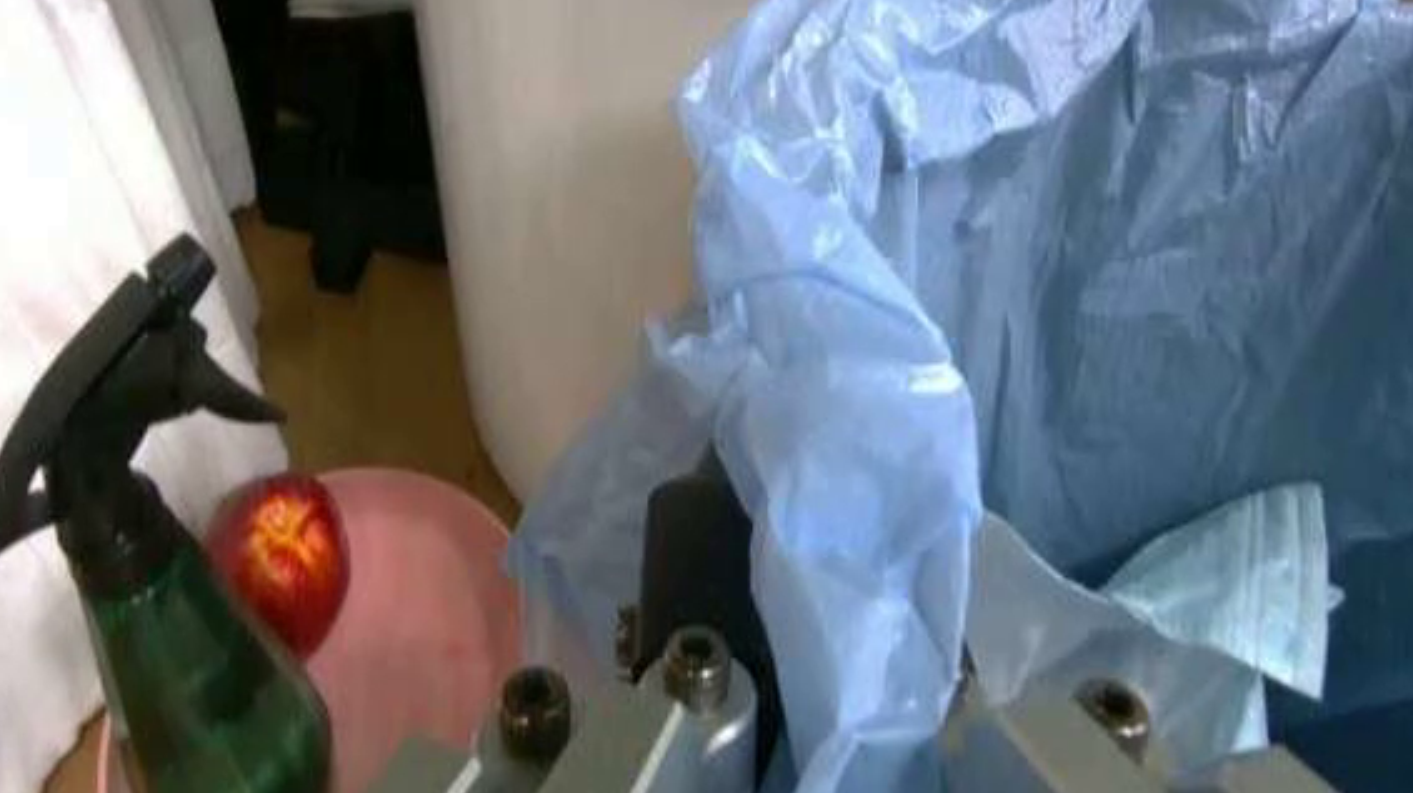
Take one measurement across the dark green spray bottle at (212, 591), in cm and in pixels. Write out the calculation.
True span ≈ 18.9 cm
Endpoints: (48, 368), (329, 751)
Apparent span = √((329 - 48)² + (751 - 368)²) = 475 px
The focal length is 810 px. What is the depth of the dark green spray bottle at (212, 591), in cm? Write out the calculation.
Depth = focal length × true span / apparent span = 810 × 18.9 / 475 = 32.2 cm
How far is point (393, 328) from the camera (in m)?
0.553
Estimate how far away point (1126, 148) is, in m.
0.161
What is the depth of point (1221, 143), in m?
0.160
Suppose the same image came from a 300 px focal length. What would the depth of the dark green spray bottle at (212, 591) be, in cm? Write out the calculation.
Depth = focal length × true span / apparent span = 300 × 18.9 / 475 = 11.9 cm
